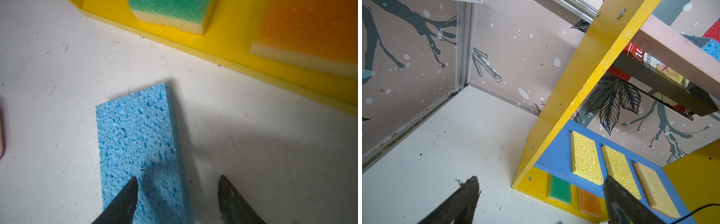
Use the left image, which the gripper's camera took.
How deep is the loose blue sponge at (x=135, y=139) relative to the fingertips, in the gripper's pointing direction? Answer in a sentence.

Projected onto the approach axis, the distance from the fingertips to the loose blue sponge at (x=135, y=139) comes to 2.4 cm.

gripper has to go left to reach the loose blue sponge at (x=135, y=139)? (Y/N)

Y

